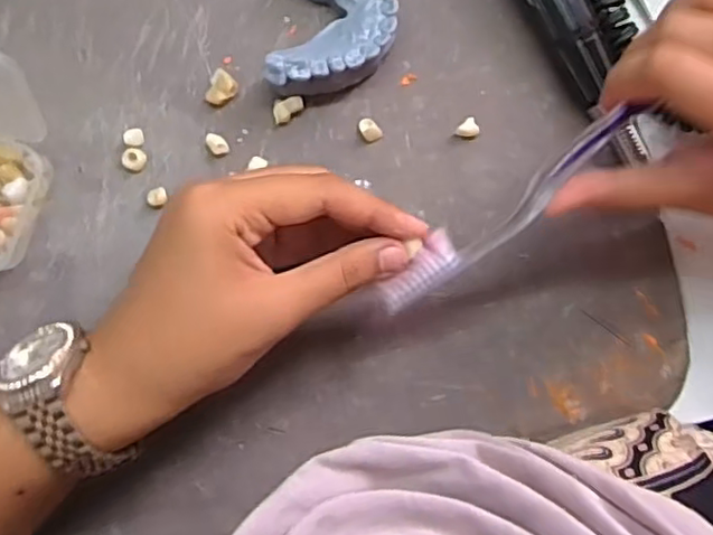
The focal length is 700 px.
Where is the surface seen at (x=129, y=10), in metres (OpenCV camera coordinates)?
(-0.102, -0.117, 0.320)

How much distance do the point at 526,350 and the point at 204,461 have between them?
5.98 inches

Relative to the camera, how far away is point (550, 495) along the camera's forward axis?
0.233 metres

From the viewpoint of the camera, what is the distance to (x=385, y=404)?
0.325 m

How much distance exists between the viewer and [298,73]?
0.975 ft

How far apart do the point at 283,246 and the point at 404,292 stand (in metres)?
0.053

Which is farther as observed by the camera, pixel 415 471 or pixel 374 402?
pixel 374 402

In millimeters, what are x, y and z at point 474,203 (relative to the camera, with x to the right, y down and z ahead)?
(55, -30, 321)

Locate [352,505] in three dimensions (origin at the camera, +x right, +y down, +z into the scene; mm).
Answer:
(0, 79, 242)

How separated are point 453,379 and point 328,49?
15.9cm

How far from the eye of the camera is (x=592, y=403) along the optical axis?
325mm

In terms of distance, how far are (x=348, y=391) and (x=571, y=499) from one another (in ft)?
0.398

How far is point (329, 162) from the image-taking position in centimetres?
32.1

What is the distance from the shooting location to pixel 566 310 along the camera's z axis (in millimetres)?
326

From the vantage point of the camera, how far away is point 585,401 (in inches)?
12.80

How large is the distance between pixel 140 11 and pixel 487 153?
0.562 ft

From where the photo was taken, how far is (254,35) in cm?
31.9

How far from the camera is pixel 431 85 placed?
321 millimetres

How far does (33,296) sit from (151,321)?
0.305ft

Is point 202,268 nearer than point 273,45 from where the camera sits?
Yes

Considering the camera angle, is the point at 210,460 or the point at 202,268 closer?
the point at 202,268
